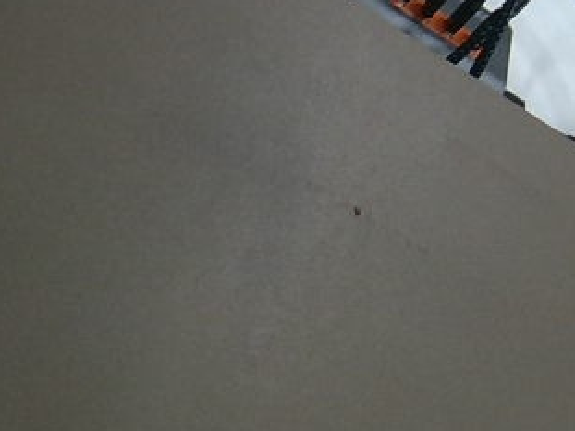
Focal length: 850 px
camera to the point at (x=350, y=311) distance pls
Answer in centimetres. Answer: ~30.0 cm
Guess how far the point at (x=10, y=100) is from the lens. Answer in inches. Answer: ~10.5 in
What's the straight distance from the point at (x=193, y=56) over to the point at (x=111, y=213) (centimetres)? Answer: ~6.5 cm
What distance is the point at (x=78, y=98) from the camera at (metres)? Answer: ~0.277 m
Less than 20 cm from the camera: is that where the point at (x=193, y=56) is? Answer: No
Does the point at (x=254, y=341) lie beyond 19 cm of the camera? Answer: Yes
